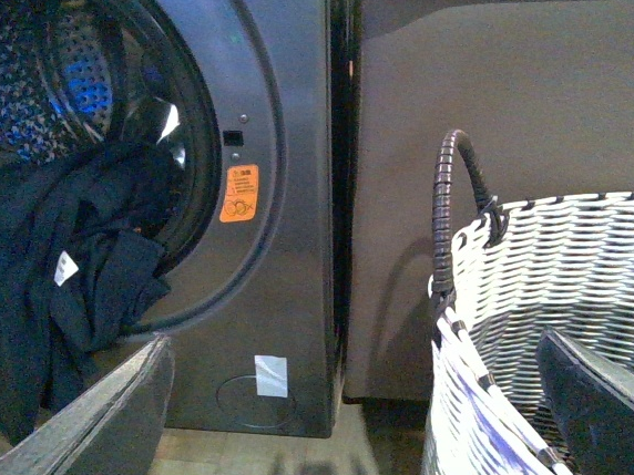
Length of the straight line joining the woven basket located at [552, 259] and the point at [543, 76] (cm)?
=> About 17cm.
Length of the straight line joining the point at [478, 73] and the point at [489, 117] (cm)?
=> About 4cm.
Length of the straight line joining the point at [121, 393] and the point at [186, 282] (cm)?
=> About 46cm.
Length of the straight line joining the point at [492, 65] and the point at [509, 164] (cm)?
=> About 10cm.
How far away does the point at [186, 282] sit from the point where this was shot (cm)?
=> 52cm from the camera.
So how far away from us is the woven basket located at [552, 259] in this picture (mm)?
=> Around 433mm.
